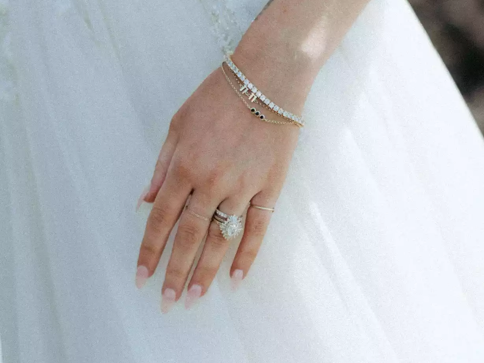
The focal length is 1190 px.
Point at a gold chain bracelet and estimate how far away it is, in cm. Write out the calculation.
Position in the image: (252, 95)
Edges: (220, 67), (301, 128)
Size in the image = √((301 − 220)² + (128 − 67)²) = 101 px
Physical size ≈ 6.3 cm
Depth = focal length × physical size ÷ size in the image = 1190 × 6.3 ÷ 101 = 74.2 cm
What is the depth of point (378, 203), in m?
0.758
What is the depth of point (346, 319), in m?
0.731
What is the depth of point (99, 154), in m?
0.744
